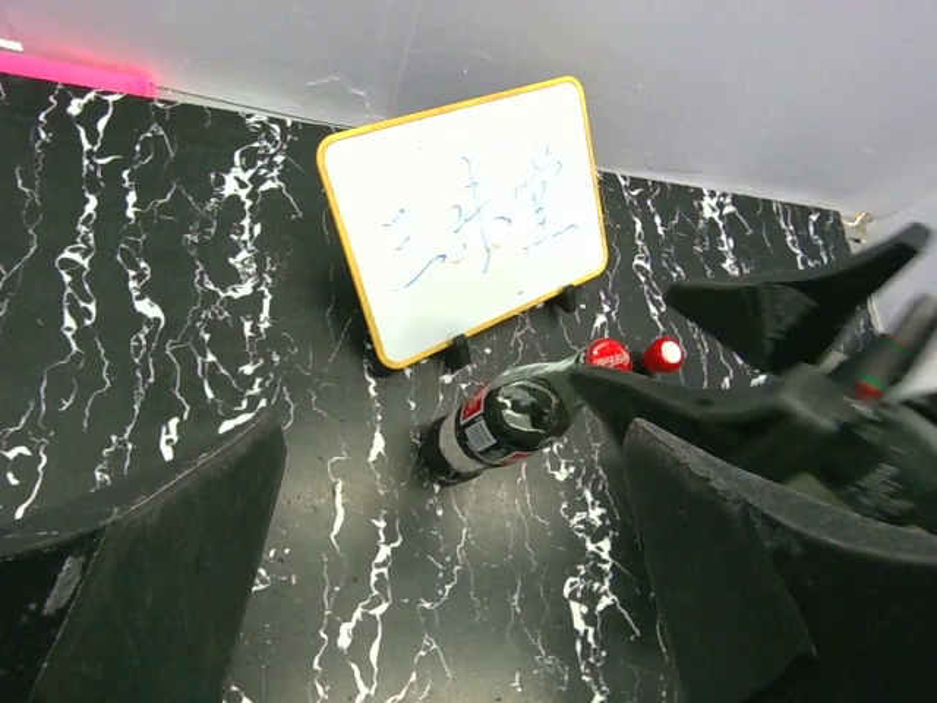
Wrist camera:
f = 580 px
Which item is closer to the fingertips of the robot's gripper, the whiteboard seen at column 466, row 205 or the bottle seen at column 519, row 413?
The bottle

Quick one: is the whiteboard seen at column 466, row 205 closer to the lens than the red Coca-Cola cap seen at column 606, row 352, or farther?
Farther

Judging by the photo, is the red Coca-Cola cap seen at column 606, row 352 left of the gripper fingertips or right of them?
Right

Relative to where the whiteboard seen at column 466, row 205 is in the frame, is the red Coca-Cola cap seen at column 606, row 352 up or down?
Down

